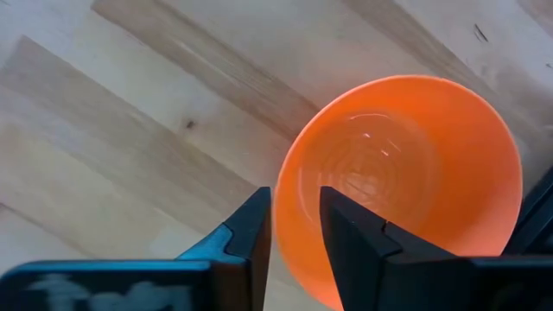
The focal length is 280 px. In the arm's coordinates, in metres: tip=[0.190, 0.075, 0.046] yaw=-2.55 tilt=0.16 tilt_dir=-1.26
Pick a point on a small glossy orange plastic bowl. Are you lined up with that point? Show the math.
Small glossy orange plastic bowl: at (406, 180)
Going straight down, the gripper lands at: (290, 168)
Offset right in the picture ≈ 0.071 m
Offset up in the picture ≈ -0.009 m
Picture right, in the arm's axes = (cos(yaw), sin(yaw)) = (cos(-2.55), sin(-2.55)) = (-0.830, -0.558)
Picture up, in the arm's axes = (-sin(yaw), cos(yaw)) = (0.558, -0.830)
Move = offset right × picture right + offset up × picture up = 0.071 × (-0.830, -0.558) + (-0.009) × (0.558, -0.830) = (-0.064, -0.032) m
Goal = tip + move = (0.190, 0.075) + (-0.064, -0.032) = (0.126, 0.043) m
Distance to move = √((-0.064)² + (-0.032)²) = 0.072 m
Lined up (within 0.02 m)? 0.072 ≥ 0.02, so no
